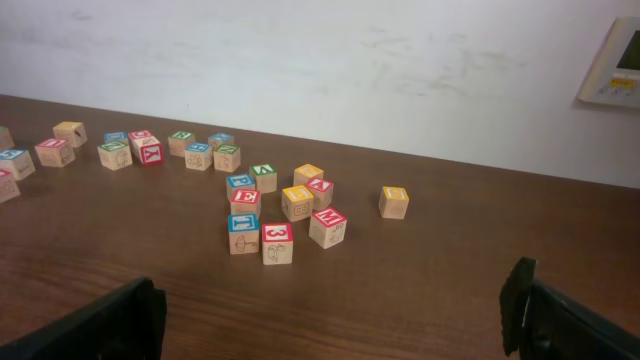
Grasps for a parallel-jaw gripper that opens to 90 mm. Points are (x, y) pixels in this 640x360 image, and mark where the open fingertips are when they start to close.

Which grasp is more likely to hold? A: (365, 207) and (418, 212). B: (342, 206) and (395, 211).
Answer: A

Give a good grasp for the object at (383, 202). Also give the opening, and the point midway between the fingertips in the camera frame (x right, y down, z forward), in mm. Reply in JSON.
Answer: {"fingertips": [[372, 208], [409, 209]], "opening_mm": 51, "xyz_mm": [99, 40, 434]}

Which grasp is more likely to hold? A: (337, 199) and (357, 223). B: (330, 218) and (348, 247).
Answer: B

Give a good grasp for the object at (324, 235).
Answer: [[302, 230], [349, 231]]

